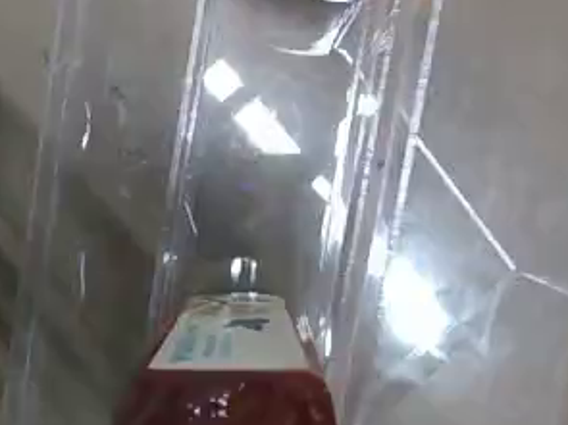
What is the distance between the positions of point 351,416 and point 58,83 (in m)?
0.231

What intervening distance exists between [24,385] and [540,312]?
27.7 centimetres

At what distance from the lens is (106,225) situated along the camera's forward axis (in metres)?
0.386

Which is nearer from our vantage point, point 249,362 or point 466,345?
point 249,362

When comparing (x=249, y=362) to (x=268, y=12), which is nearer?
(x=249, y=362)

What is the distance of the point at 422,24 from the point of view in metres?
0.385

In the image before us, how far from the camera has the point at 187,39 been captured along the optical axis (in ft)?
1.253

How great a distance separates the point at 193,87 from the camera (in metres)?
0.383

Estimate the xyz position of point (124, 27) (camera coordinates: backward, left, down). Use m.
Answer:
(-0.381, 0.080, -0.093)

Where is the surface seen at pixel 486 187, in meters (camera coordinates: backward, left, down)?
(-0.391, -0.106, -0.013)

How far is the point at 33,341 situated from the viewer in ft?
1.272

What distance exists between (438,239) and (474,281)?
30 mm

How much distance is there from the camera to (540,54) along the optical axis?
38.9 centimetres

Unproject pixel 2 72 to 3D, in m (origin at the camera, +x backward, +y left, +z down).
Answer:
(-0.381, 0.142, -0.071)

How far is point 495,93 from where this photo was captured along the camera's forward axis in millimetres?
389

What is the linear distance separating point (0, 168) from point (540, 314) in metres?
0.293

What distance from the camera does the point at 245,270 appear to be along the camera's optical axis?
0.388 metres

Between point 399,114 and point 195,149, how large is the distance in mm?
106

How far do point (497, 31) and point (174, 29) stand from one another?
0.166 metres

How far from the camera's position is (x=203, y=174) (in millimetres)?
385

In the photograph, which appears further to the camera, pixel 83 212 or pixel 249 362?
pixel 83 212
